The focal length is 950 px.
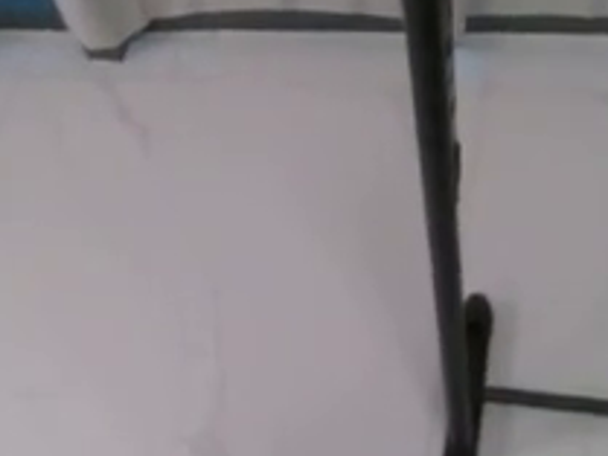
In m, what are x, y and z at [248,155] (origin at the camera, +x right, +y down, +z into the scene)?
(-0.087, -0.109, 1.439)

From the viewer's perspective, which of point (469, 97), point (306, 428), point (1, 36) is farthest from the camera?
point (1, 36)

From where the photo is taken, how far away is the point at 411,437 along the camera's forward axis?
1.14 meters

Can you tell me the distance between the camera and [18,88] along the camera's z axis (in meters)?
1.60

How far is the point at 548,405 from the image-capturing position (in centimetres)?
113.3

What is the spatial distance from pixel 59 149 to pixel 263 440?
2.044 feet

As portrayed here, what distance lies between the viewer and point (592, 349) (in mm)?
1170

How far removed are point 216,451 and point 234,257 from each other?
11.48 inches

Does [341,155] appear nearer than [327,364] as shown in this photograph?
No

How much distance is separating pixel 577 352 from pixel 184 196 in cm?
59.6

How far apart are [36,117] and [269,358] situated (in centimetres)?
63.0

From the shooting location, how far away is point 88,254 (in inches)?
54.15

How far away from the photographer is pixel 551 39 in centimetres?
147.3

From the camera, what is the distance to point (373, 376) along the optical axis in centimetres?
119.5

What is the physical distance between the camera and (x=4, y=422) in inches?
48.43

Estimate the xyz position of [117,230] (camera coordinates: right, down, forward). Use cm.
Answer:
(-28.0, 0.5, 139.4)

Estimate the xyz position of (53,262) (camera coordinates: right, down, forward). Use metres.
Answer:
(-0.373, 0.052, 1.374)

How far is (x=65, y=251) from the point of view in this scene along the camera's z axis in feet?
4.54

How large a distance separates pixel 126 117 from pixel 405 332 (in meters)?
0.60

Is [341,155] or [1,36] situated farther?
[1,36]

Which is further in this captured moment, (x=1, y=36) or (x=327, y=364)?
(x=1, y=36)

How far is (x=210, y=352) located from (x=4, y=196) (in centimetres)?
46.5

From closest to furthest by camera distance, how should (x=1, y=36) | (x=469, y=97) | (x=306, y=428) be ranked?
1. (x=306, y=428)
2. (x=469, y=97)
3. (x=1, y=36)
